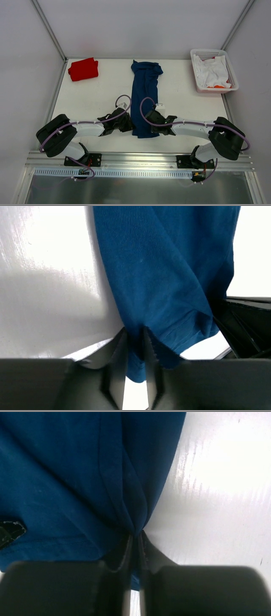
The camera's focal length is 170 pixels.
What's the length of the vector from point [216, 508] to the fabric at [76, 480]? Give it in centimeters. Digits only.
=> 12.0
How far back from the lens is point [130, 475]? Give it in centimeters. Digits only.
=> 13.0
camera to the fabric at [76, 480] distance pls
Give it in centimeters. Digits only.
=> 13.6
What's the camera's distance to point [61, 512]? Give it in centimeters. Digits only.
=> 14.5
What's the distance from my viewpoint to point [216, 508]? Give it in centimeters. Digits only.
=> 13.9
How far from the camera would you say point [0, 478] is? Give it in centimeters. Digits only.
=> 14.0
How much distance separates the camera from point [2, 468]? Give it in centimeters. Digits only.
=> 13.8
